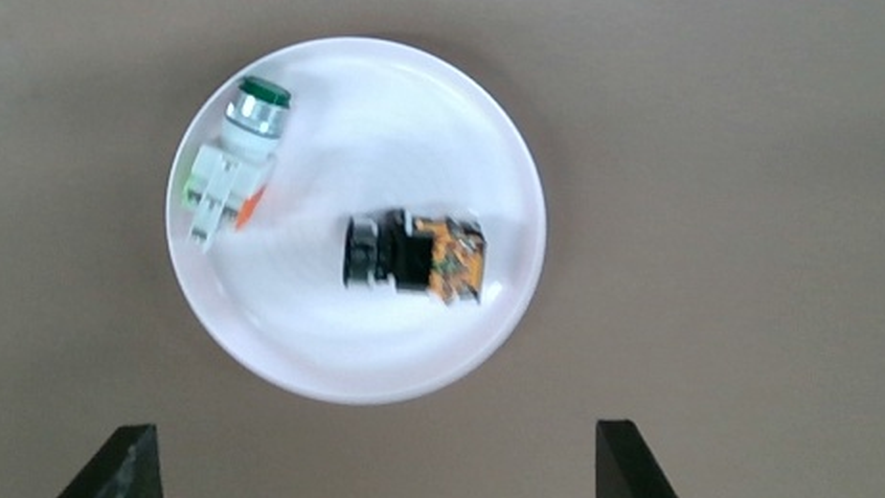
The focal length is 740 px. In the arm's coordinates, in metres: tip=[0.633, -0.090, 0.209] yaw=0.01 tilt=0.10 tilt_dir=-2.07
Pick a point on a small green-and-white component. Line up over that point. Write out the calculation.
Small green-and-white component: pixel (232, 161)
Going straight down, the gripper lands at: (421, 197)
Error right in the picture ~ -0.084 m
Error up in the picture ~ 0.026 m
Picture right, in the arm's axes = (cos(yaw), sin(yaw)) = (cos(0.01), sin(0.01)) = (1.000, 0.010)
Picture up, in the arm's axes = (-sin(yaw), cos(yaw)) = (-0.010, 1.000)
Move = error right * picture right + error up * picture up = -0.084 * (1.000, 0.010) + 0.026 * (-0.010, 1.000) = (-0.084, 0.025) m
Target = tip + move = (0.633, -0.090) + (-0.084, 0.025) = (0.549, -0.065) m
Length of the move = sqrt((-0.084)**2 + 0.025**2) = 0.088 m
Already lined up (within 0.02 m)? 0.088 >= 0.02, so no
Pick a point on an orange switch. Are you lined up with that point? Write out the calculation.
Orange switch: pixel (414, 255)
Going straight down, the gripper lands at: (421, 197)
Error right in the picture ~ -0.002 m
Error up in the picture ~ -0.022 m
Picture right, in the arm's axes = (cos(yaw), sin(yaw)) = (cos(0.01), sin(0.01)) = (1.000, 0.010)
Picture up, in the arm's axes = (-sin(yaw), cos(yaw)) = (-0.010, 1.000)
Move = error right * picture right + error up * picture up = -0.002 * (1.000, 0.010) + (-0.022) * (-0.010, 1.000) = (-0.002, -0.022) m
Target = tip + move = (0.633, -0.090) + (-0.002, -0.022) = (0.631, -0.112) m
Length of the move = sqrt((-0.002)**2 + (-0.022)**2) = 0.022 m
Lined up (within 0.02 m)? 0.022 >= 0.02, so no
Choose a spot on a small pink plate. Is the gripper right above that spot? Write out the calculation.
Small pink plate: pixel (366, 362)
Going straight down, the gripper lands at: (421, 197)
Error right in the picture ~ -0.030 m
Error up in the picture ~ -0.090 m
Picture right, in the arm's axes = (cos(yaw), sin(yaw)) = (cos(0.01), sin(0.01)) = (1.000, 0.010)
Picture up, in the arm's axes = (-sin(yaw), cos(yaw)) = (-0.010, 1.000)
Move = error right * picture right + error up * picture up = -0.030 * (1.000, 0.010) + (-0.090) * (-0.010, 1.000) = (-0.029, -0.090) m
Target = tip + move = (0.633, -0.090) + (-0.029, -0.090) = (0.604, -0.180) m
Length of the move = sqrt((-0.029)**2 + (-0.090)**2) = 0.095 m
Lined up (within 0.02 m)? 0.095 >= 0.02, so no
